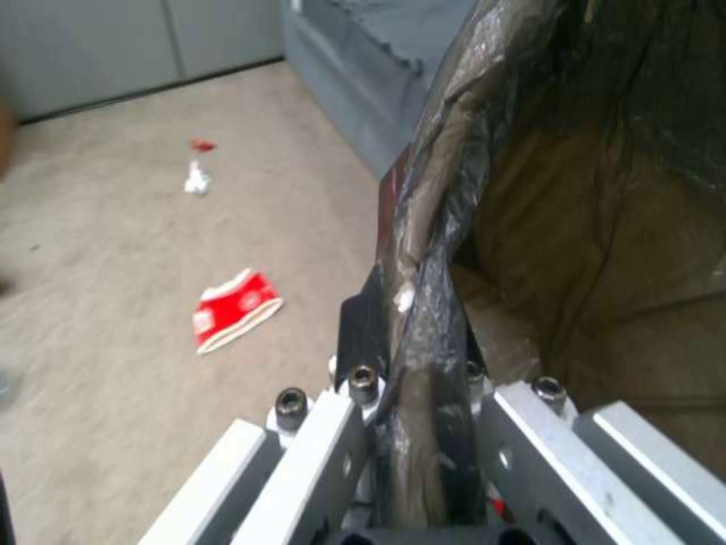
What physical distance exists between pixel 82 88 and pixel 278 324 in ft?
3.607

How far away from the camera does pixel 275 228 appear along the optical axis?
34.55 inches

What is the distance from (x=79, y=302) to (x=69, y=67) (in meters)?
0.807

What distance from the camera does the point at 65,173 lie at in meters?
1.033

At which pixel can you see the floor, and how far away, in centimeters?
(234, 309), 71.6 centimeters

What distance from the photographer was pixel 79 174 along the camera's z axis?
3.384 feet

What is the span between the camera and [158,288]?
0.766 meters

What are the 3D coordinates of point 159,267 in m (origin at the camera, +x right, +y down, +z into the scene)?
(-0.440, -0.015, 0.806)

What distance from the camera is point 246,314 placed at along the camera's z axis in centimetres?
70.7

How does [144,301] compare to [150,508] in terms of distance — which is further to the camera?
[144,301]

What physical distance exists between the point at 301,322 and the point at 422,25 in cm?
50.7

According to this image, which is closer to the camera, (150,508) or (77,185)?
(150,508)

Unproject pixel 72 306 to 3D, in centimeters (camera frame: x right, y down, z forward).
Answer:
(-58.5, 4.6, 74.5)

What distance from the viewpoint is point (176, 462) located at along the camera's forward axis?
21.75 inches

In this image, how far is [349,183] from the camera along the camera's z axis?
98.2 cm

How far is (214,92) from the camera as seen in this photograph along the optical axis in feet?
4.346

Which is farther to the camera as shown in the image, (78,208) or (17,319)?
(78,208)

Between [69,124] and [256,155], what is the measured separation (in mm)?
682
